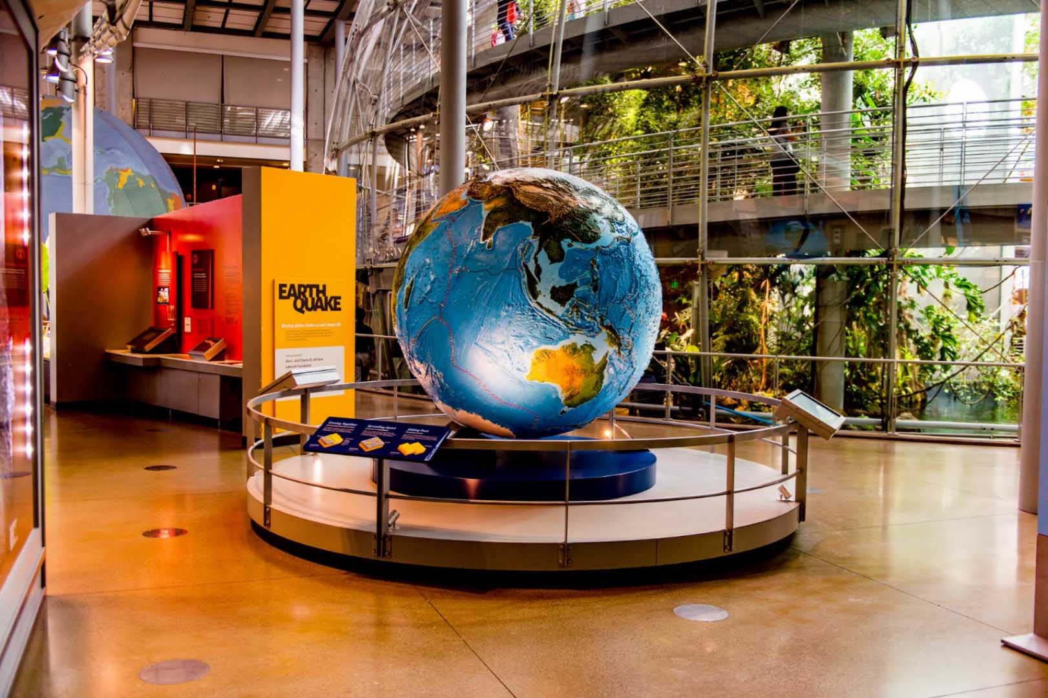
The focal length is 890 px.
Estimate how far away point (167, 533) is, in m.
6.387
